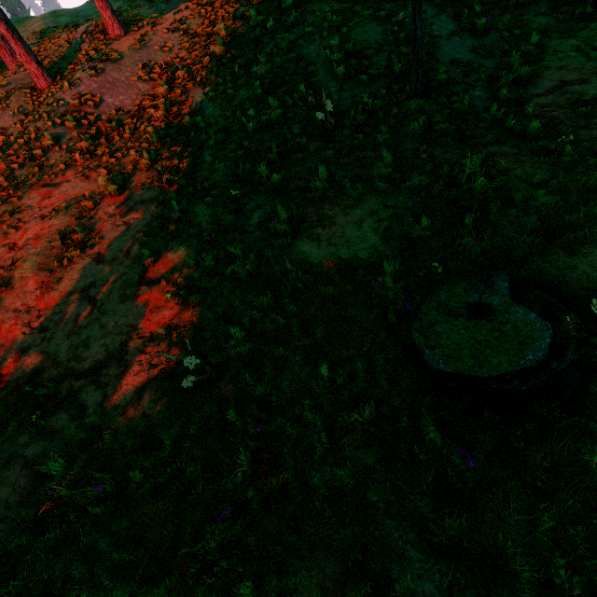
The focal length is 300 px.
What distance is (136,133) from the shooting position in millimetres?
10180

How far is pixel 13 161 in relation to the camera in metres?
10.1

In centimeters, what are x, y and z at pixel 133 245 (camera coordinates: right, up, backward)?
(-382, 122, -692)

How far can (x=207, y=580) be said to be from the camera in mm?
2936

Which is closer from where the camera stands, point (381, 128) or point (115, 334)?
point (115, 334)

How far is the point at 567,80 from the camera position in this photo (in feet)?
20.8

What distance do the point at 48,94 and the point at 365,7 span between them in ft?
48.5

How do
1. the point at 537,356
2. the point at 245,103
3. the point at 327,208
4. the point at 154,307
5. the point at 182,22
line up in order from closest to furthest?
the point at 537,356 → the point at 327,208 → the point at 154,307 → the point at 245,103 → the point at 182,22

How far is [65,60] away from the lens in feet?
51.4

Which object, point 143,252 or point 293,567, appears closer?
point 293,567

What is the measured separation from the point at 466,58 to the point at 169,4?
2103cm

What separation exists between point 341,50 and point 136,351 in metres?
8.39

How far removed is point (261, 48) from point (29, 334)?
992 cm

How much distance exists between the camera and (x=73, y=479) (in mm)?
3904

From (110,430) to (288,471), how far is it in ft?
9.09

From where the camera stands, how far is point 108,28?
1445cm

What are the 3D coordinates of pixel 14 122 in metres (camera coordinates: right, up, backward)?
(-12.91, 7.99, -13.56)

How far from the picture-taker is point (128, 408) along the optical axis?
182 inches

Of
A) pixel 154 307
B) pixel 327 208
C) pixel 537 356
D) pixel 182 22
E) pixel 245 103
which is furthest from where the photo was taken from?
pixel 182 22

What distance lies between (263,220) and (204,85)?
6875 mm

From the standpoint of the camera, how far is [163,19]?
1412 cm

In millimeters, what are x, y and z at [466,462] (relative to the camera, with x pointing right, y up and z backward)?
(1579, -1535, -2799)

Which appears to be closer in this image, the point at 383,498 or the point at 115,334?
the point at 383,498
